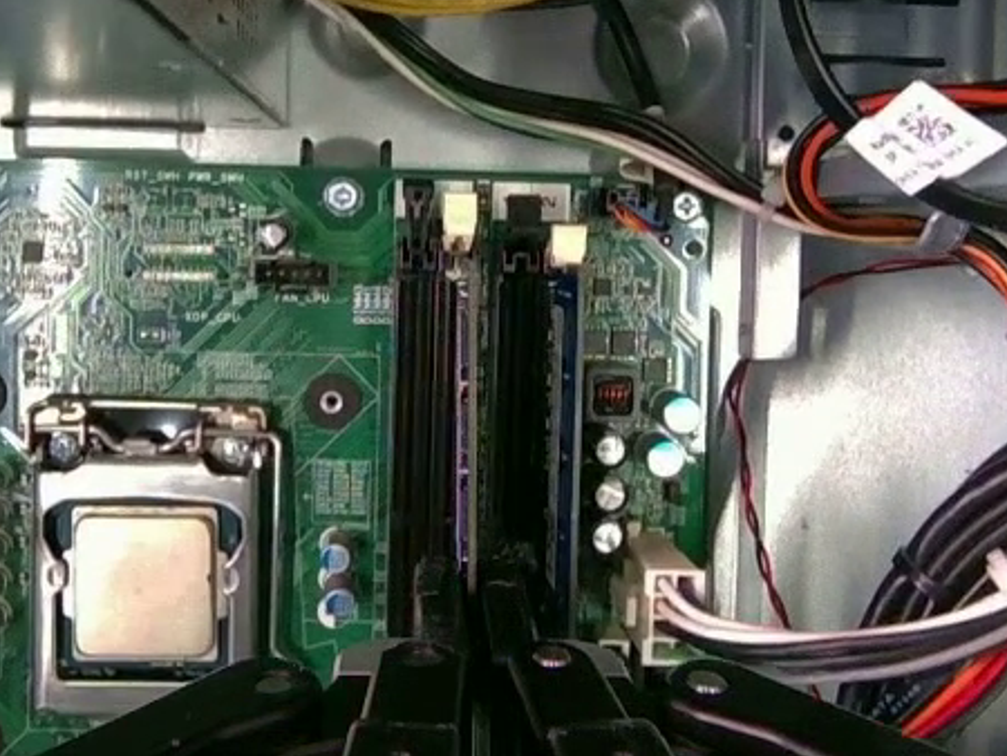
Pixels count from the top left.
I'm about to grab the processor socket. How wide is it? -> 31 mm
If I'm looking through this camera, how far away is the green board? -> 190 mm
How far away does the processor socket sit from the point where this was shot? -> 184 mm
